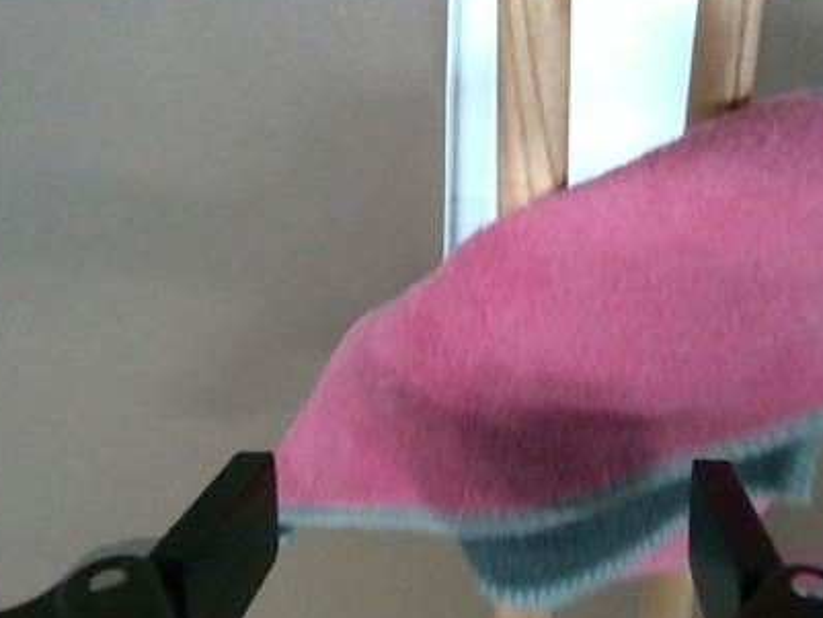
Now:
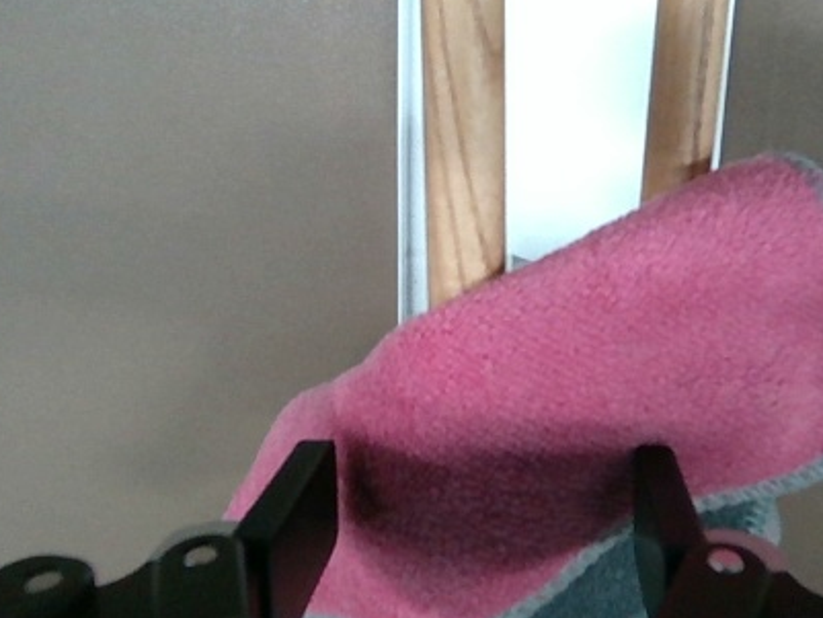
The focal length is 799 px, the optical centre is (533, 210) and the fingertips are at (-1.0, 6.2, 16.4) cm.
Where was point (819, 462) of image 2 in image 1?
out of view
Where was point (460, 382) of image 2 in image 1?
[529, 282]
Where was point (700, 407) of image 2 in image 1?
[751, 322]
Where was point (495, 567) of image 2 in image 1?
[549, 462]
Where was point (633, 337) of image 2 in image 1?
[684, 249]
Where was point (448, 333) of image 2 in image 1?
[519, 237]
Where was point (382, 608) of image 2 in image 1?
[449, 491]
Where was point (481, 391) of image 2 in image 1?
[548, 290]
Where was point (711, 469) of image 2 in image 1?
[769, 388]
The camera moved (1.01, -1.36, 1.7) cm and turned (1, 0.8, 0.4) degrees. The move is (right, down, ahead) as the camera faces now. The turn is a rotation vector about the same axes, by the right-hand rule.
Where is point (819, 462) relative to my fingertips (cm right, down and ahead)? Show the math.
Match in image 1: out of view, so can't triangulate
Depth by eye: about 15.8 cm
Right of the camera = (x - centre x) * depth / focal length = (819 - 533) * 15.8 / 799 = 5.7 cm
Down from the camera = (y - centre y) * depth / focal length = (462 - 210) * 15.8 / 799 = 5.0 cm
From the fingertips = (right, down, depth) - fingertips = (5.7, 5.0, 15.8) - (-1.0, 6.2, 16.4) = (6.7, -1.2, -0.6) cm
Between the fingers? no
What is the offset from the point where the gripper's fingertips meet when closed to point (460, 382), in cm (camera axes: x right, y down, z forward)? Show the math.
Match in image 1: (529, 282)
Lens distortion: small
With the camera's turn undone = (529, 282) rotated by (-1, -0.8, -0.4) degrees = (518, 296)
Disparity in y = 296 - 382 = -86 px
Pixels from centre = 296 - 210 = 86 px
Depth = (focal length * move down - pixels from centre * move ahead) / disparity = (799 * (-1.36) - 86 * 1.7) / (-86) = (-1086.64 - 146.2) / (-86) = -1232.84 / (-86) = 14.3 cm
Right of the camera = (x - centre x) * depth / focal length = (460 - 533) * 14.3 / 799 = -1.3 cm
Down from the camera = (y - centre y) * depth / focal length = (382 - 210) * 14.3 / 799 = 3.1 cm
From the fingertips = (right, down, depth) - fingertips = (-1.3, 3.1, 14.3) - (-1.0, 6.2, 16.4) = (-0.3, -3.1, -2.1) cm
Between the fingers? no
